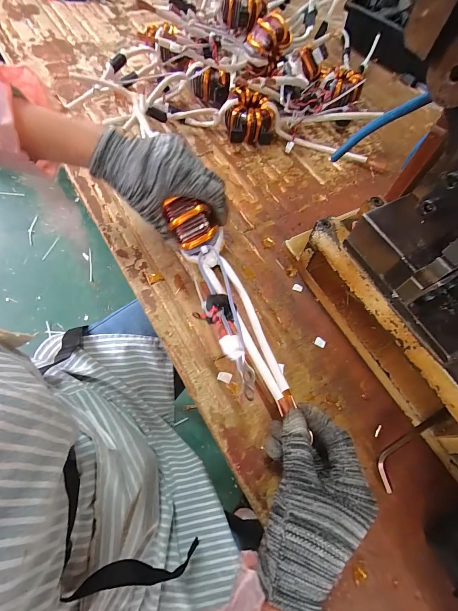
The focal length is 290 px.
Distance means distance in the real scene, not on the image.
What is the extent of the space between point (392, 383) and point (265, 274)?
0.601 ft

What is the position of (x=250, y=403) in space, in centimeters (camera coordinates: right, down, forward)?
(2.2, 10.0, 29.3)

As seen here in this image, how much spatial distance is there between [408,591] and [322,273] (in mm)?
296

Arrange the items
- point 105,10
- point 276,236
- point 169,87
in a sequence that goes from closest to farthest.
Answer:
1. point 276,236
2. point 169,87
3. point 105,10

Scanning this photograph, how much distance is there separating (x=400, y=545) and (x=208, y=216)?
1.133 feet

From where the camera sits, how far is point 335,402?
0.298m

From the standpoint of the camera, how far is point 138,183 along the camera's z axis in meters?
0.274

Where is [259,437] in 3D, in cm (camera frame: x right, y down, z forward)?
(2.9, 12.8, 27.9)

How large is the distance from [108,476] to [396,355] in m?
0.322

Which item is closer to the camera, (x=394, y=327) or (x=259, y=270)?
(x=394, y=327)

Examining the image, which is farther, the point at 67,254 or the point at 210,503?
the point at 67,254

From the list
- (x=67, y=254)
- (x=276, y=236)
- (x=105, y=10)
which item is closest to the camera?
(x=276, y=236)

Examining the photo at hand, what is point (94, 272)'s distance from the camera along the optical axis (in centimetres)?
112.1

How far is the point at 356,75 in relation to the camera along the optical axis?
18.48 inches

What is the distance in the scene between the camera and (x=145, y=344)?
1.364 feet

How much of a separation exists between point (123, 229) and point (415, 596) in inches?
18.27

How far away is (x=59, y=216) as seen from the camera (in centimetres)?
119.5

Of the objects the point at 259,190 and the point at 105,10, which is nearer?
the point at 259,190

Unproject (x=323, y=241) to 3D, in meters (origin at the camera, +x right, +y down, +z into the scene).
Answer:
(0.098, -0.066, 0.296)

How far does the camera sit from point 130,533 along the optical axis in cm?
29.8

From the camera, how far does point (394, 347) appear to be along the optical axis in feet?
1.005

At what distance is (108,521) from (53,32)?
32.81 inches

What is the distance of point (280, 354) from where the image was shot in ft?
1.041
